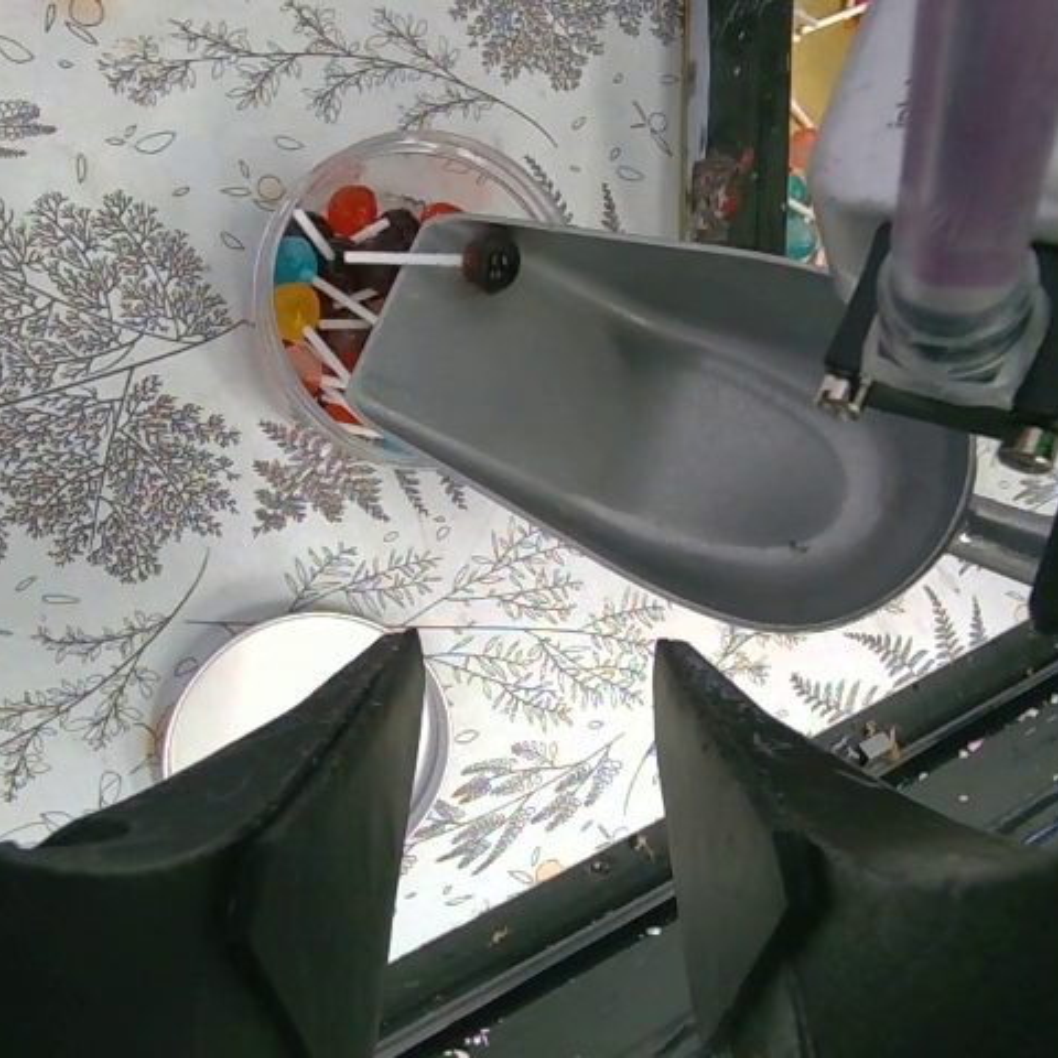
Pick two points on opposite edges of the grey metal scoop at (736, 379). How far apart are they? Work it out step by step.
Actual size ≈ 7.9 cm
Edges: (643, 582), (790, 264)
Size in pixels = sqrt((790 - 643)^2 + (582 - 264)^2) = 350 px
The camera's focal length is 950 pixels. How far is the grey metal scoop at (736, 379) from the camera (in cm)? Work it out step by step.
Distance from the camera = focal length * actual size / size in pixels = 950 * 7.9 / 350 = 21.4 cm
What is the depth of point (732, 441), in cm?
23.7
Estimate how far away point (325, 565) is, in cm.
29.0
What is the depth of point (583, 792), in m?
0.33
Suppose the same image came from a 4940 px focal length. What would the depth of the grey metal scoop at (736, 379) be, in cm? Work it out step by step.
Distance from the camera = focal length * actual size / size in pixels = 4940 * 7.9 / 350 = 111.5 cm
